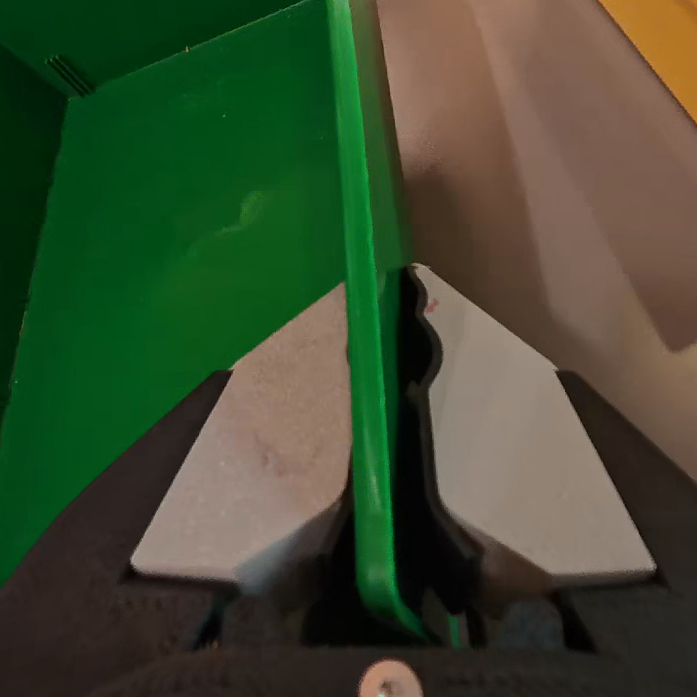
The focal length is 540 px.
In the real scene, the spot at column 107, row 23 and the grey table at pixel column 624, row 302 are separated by 0.276 metres, point to point.
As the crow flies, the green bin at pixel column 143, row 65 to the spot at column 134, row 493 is 0.284 metres.
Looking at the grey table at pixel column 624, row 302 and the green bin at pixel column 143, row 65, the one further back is the green bin.
